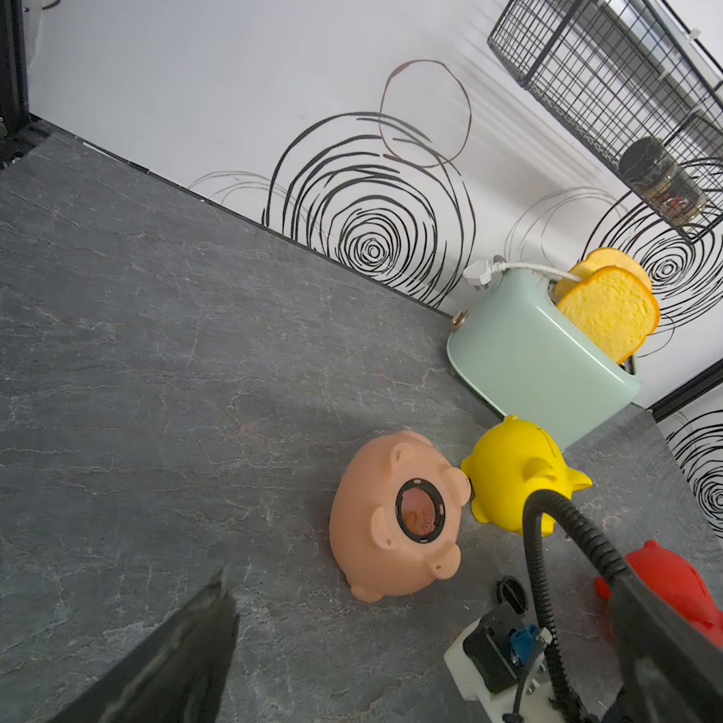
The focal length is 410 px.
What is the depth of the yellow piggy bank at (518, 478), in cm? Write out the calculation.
True size: about 11.8 cm
Opposite edges: (475, 518), (556, 443)
Apparent size = sqrt((556 - 475)^2 + (518 - 443)^2) = 110 px
Depth = focal length * true size / apparent size = 410 * 11.8 / 110 = 44.0 cm
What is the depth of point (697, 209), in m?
0.417
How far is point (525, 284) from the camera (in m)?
0.498
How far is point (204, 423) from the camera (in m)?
0.349
